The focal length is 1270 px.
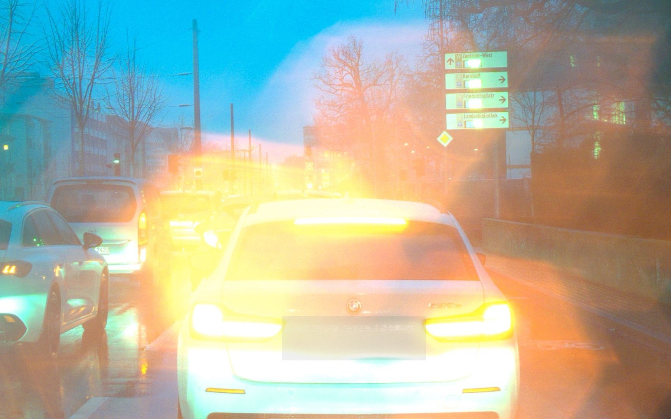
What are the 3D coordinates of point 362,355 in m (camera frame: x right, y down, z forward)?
(0.13, 0.70, 6.10)

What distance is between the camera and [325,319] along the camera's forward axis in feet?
20.1

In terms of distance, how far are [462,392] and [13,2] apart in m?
19.5

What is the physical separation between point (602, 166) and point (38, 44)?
42.6 feet

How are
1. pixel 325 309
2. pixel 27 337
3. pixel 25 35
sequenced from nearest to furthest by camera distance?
1. pixel 325 309
2. pixel 27 337
3. pixel 25 35

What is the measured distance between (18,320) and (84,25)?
24522mm

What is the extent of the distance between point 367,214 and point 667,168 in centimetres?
1527

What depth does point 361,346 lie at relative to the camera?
6130 millimetres

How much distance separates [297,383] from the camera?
6.11 m

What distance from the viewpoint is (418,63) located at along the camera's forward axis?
3589cm

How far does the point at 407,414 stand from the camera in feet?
19.9

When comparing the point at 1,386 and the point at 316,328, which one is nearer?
the point at 316,328

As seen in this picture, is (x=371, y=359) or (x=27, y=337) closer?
(x=371, y=359)

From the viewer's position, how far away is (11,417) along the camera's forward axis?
1054 cm

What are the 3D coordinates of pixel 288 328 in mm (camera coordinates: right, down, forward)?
(-227, 570, 6133)

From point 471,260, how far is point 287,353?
100cm

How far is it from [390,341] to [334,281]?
0.39m

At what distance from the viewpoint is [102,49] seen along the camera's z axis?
1358 inches

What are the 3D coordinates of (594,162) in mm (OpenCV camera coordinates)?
(5916, -1062, 29084)

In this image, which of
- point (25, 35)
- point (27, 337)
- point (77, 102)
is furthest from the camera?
point (77, 102)

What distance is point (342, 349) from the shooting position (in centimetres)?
615

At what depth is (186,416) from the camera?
6.15 meters

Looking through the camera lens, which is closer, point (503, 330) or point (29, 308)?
point (503, 330)
